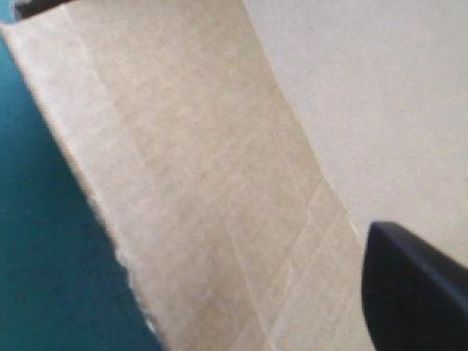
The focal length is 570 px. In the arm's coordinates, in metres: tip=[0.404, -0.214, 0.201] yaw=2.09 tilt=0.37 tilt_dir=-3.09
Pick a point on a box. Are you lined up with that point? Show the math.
Box: pixel (299, 60)
Where the gripper would land: (125, 182)
Error right in the image ≈ 0.081 m
Error up in the image ≈ 0.051 m
Image right, in the arm's axes = (cos(yaw), sin(yaw)) = (cos(2.09), sin(2.09)) = (-0.496, 0.868)
Image up, in the arm's axes = (-sin(yaw), cos(yaw)) = (-0.868, -0.496)
Move = error right * image right + error up * image up = 0.081 * (-0.496, 0.868) + 0.051 * (-0.868, -0.496) = (-0.084, 0.045) m
New position = tip + move = (0.404, -0.214) + (-0.084, 0.045) = (0.320, -0.169) m
Length of the move = sqrt((-0.084)^2 + 0.045^2) = 0.095 m
Lined up (within 0.02 m)? 0.095 >= 0.02, so no
